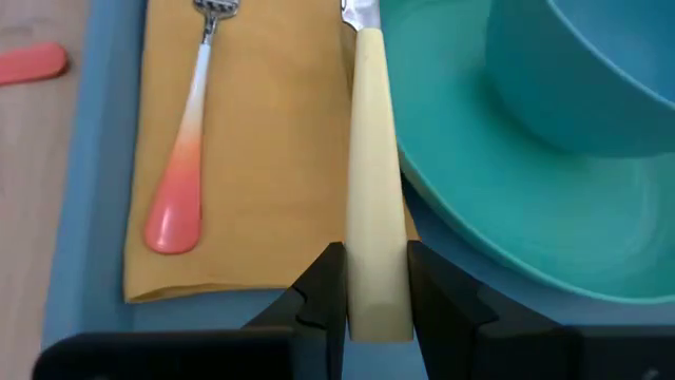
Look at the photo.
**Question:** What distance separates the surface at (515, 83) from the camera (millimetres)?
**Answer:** Approx. 188 mm.

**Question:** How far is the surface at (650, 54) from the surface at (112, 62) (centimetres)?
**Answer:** Approx. 31.1 cm.

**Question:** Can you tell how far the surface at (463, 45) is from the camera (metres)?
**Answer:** Approx. 0.239 m.

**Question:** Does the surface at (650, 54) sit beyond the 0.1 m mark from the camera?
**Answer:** Yep.

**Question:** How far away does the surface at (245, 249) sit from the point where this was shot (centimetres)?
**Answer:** Approx. 14.3 cm.

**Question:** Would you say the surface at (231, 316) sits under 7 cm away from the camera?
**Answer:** Nope.

